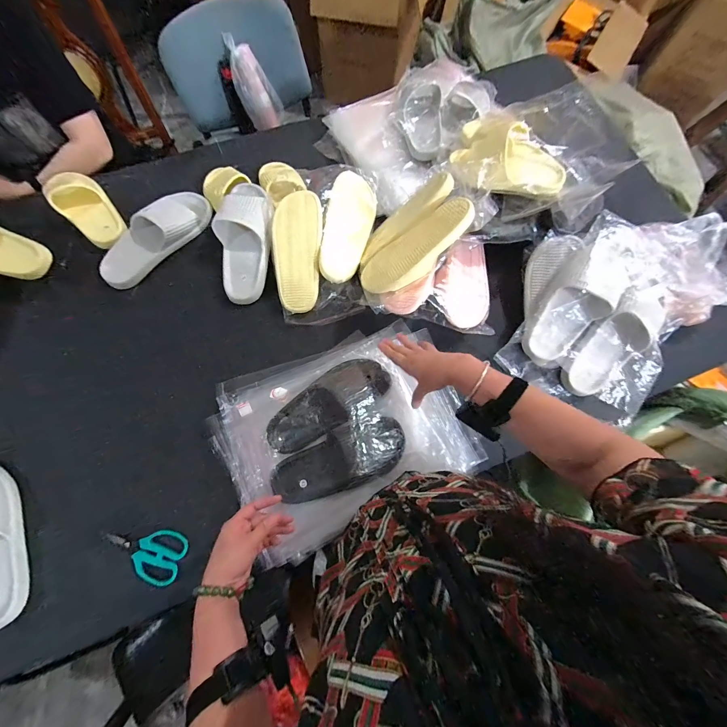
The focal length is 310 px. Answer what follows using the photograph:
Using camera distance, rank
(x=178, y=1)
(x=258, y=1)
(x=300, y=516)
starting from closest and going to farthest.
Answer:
(x=300, y=516) < (x=258, y=1) < (x=178, y=1)

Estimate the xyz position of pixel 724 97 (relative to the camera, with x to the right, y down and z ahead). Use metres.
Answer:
(1.827, -1.348, 1.558)

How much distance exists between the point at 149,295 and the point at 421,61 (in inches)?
44.36

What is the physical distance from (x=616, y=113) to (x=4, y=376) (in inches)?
76.21

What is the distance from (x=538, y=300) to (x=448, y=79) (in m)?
0.63

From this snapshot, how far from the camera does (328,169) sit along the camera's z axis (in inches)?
27.24

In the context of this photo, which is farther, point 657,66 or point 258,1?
point 657,66

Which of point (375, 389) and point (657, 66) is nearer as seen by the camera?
point (375, 389)

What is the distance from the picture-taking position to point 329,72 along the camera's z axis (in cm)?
165.3

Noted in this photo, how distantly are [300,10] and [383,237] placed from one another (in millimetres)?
1737

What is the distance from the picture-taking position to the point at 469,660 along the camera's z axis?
18.6cm

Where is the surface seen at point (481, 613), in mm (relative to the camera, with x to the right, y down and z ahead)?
(77, 164, 201)

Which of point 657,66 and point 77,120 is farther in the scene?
point 657,66

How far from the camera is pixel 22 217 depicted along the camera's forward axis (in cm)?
66.6

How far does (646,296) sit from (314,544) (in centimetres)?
78.3

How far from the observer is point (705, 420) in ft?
2.53

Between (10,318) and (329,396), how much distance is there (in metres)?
0.73

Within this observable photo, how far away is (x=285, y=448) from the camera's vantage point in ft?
1.75

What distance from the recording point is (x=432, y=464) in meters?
0.58

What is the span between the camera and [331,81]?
167.9cm

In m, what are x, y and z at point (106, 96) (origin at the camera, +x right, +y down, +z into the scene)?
(-0.905, -0.944, 1.085)

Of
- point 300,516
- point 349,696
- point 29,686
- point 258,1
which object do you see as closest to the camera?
point 349,696

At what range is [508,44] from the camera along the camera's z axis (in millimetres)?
1067
